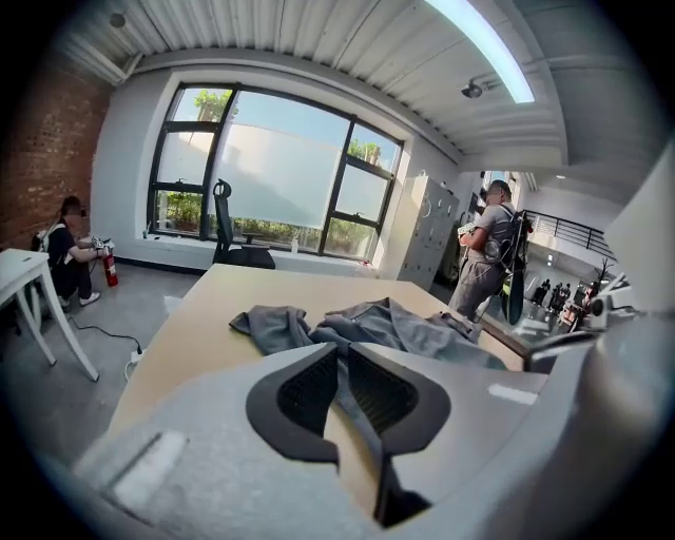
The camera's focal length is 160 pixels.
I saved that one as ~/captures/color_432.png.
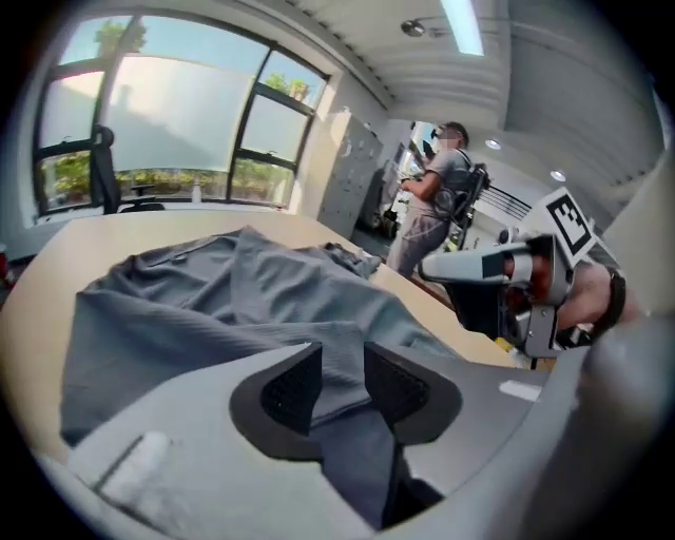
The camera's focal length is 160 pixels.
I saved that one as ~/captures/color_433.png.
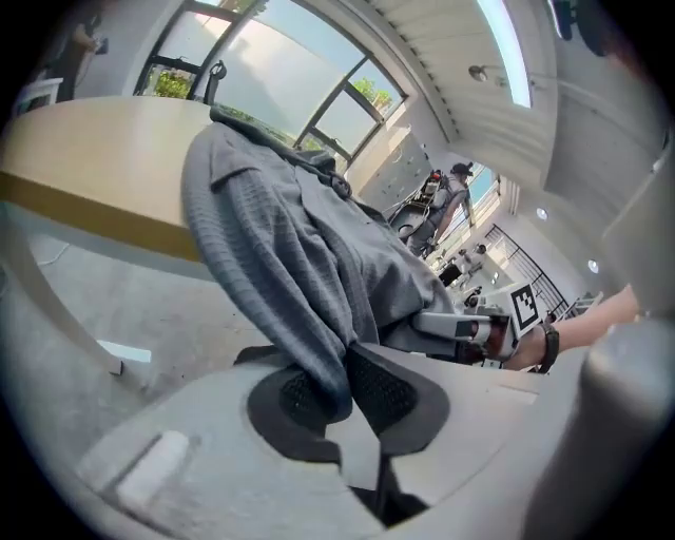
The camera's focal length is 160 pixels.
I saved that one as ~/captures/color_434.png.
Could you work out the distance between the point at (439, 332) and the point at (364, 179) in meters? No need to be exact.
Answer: 2.3 m
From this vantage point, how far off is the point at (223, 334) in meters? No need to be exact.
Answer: 0.7 m
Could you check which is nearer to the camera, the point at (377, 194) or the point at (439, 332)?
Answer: the point at (439, 332)
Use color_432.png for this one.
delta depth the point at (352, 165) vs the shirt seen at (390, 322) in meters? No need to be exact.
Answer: 1.6 m
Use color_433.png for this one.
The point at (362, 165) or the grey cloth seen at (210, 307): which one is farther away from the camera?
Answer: the point at (362, 165)
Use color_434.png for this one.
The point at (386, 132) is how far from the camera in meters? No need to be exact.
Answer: 1.9 m
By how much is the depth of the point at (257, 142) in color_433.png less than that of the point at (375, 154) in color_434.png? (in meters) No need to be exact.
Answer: 0.4 m
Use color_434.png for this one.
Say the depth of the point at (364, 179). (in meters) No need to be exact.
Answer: 2.1 m
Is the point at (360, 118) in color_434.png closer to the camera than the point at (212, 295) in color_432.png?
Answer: no
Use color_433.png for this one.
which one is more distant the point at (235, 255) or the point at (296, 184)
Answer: the point at (296, 184)
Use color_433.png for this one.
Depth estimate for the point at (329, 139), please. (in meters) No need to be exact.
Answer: 1.6 m
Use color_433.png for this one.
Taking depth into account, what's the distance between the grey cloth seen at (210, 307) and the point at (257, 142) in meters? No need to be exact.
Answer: 2.3 m
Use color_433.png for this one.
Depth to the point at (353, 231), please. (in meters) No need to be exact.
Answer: 3.0 m
